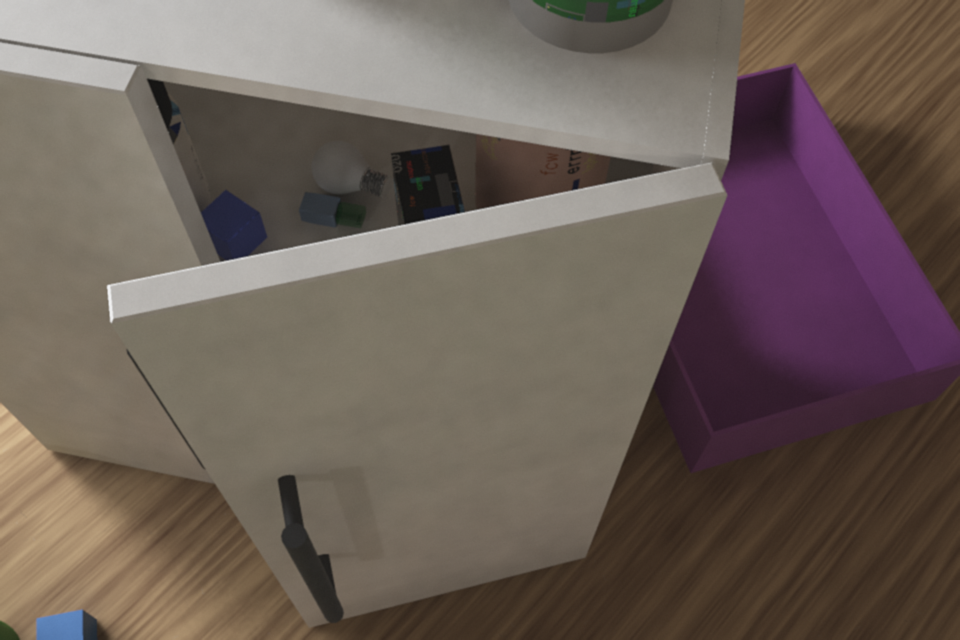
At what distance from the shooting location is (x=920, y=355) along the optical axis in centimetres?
78.2

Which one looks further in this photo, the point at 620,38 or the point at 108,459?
the point at 108,459

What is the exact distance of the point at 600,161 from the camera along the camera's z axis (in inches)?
20.40

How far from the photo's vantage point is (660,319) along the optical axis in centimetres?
40.0

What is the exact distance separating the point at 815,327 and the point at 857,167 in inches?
5.24

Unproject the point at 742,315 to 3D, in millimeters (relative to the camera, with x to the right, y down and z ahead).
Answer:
(215, -4, 815)

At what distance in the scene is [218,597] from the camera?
0.702 metres

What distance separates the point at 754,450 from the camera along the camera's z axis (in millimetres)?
751

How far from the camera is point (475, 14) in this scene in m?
0.366

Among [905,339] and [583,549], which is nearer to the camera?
[583,549]

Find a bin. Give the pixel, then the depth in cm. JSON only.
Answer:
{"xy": [798, 294], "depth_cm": 82.5}

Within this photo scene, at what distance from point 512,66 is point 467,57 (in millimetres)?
17

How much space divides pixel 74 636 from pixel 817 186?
683mm

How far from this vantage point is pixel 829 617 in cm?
70.1

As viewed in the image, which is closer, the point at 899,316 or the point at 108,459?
the point at 108,459

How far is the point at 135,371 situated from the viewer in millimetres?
574

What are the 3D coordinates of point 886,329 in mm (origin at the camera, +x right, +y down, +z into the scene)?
(331, 8, 810)

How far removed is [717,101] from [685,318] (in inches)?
18.86
